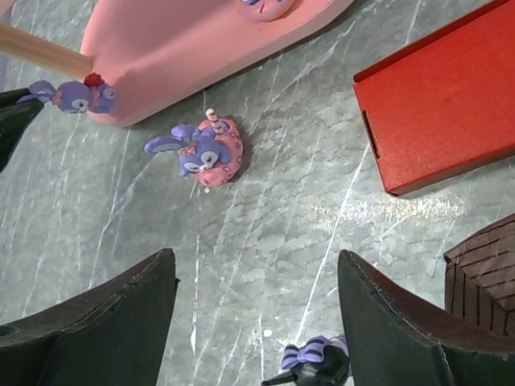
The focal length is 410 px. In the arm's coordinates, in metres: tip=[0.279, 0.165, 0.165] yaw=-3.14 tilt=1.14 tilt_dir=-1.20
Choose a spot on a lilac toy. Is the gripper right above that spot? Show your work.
Lilac toy: at (91, 94)
Where the gripper would land: (409, 263)
Error right in the picture ≈ -0.281 m
Error up in the picture ≈ 0.165 m
Picture right, in the arm's axes = (cos(yaw), sin(yaw)) = (cos(-3.14), sin(-3.14)) = (-1.000, -0.002)
Picture up, in the arm's axes = (-sin(yaw), cos(yaw)) = (0.002, -1.000)
Move = error right * picture right + error up * picture up = -0.281 * (-1.000, -0.002) + 0.165 * (0.002, -1.000) = (0.281, -0.164) m
New position = tip + move = (0.279, 0.165) + (0.281, -0.164) = (0.560, 0.001) m
Length of the move = sqrt(0.281^2 + (-0.164)^2) = 0.325 m
Lined up (within 0.02 m)? 0.325 >= 0.02, so no
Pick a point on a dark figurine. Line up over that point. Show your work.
Dark figurine: at (319, 365)
Where the gripper would land: (409, 263)
Error right in the picture ≈ -0.037 m
Error up in the picture ≈ -0.061 m
Picture right, in the arm's axes = (cos(yaw), sin(yaw)) = (cos(-3.14), sin(-3.14)) = (-1.000, -0.002)
Picture up, in the arm's axes = (-sin(yaw), cos(yaw)) = (0.002, -1.000)
Move = error right * picture right + error up * picture up = -0.037 * (-1.000, -0.002) + (-0.061) * (0.002, -1.000) = (0.037, 0.061) m
New position = tip + move = (0.279, 0.165) + (0.037, 0.061) = (0.316, 0.226) m
Length of the move = sqrt(0.037^2 + 0.061^2) = 0.071 m
Lined up to begin with (within 0.02 m)? 0.071 >= 0.02, so no
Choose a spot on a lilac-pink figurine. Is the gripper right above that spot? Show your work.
Lilac-pink figurine: at (210, 148)
Where the gripper would land: (409, 263)
Error right in the picture ≈ -0.140 m
Error up in the picture ≈ 0.091 m
Picture right, in the arm's axes = (cos(yaw), sin(yaw)) = (cos(-3.14), sin(-3.14)) = (-1.000, -0.002)
Picture up, in the arm's axes = (-sin(yaw), cos(yaw)) = (0.002, -1.000)
Move = error right * picture right + error up * picture up = -0.140 * (-1.000, -0.002) + 0.091 * (0.002, -1.000) = (0.140, -0.091) m
New position = tip + move = (0.279, 0.165) + (0.140, -0.091) = (0.419, 0.074) m
Length of the move = sqrt(0.140^2 + (-0.091)^2) = 0.167 m
Lined up (within 0.02 m)? 0.167 >= 0.02, so no
